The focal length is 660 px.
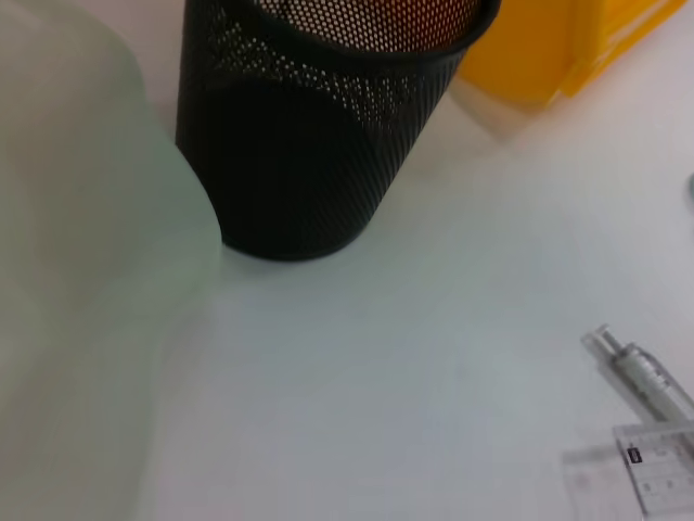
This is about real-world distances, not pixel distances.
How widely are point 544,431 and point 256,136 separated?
5.69 inches

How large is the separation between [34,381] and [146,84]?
0.124m

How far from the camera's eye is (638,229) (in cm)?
29.3

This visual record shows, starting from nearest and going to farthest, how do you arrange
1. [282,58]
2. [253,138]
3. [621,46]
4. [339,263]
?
[282,58] → [253,138] → [339,263] → [621,46]

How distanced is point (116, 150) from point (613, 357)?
0.195 m

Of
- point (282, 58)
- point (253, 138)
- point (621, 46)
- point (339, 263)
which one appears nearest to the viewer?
point (282, 58)

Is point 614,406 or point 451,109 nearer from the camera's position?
point 614,406

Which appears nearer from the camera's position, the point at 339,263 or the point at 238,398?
the point at 238,398

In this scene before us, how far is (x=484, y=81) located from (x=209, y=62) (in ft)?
0.522

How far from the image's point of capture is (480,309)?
0.254 metres

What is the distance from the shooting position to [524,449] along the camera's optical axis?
232 mm

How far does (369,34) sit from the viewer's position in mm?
223

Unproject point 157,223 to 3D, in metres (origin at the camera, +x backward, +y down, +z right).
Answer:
(-0.190, -0.012, -0.052)

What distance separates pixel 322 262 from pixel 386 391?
0.174 ft

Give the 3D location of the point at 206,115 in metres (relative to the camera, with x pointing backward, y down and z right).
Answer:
(-0.198, -0.044, -0.040)

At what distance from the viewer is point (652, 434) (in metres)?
0.246

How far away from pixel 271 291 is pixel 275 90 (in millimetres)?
84

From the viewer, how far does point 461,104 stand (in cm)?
30.2

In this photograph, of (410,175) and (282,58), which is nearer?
(282,58)

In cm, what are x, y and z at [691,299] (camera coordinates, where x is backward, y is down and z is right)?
(-28.2, 1.5, 14.9)

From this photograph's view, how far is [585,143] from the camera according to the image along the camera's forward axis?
12.20 inches

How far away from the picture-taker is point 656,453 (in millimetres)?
243

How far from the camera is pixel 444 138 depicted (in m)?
0.290
